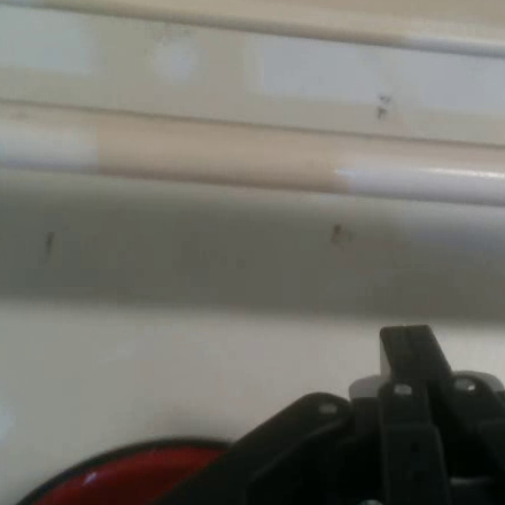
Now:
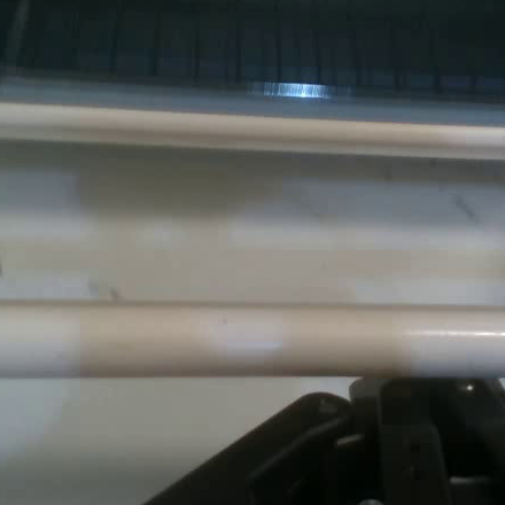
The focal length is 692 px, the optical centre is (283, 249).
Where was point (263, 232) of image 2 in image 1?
out of view
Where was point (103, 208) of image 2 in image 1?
out of view
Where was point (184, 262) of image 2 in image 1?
out of view
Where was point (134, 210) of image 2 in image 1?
out of view
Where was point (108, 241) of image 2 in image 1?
out of view
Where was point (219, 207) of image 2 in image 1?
out of view
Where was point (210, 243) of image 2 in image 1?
out of view
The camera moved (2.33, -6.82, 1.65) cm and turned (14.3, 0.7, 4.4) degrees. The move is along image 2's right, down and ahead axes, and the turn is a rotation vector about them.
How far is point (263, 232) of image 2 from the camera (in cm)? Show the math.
In image 1: out of view, so can't triangulate
Depth ≈ 36.3 cm
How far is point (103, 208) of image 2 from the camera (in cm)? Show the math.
In image 1: out of view, so can't triangulate
Depth ≈ 35.9 cm
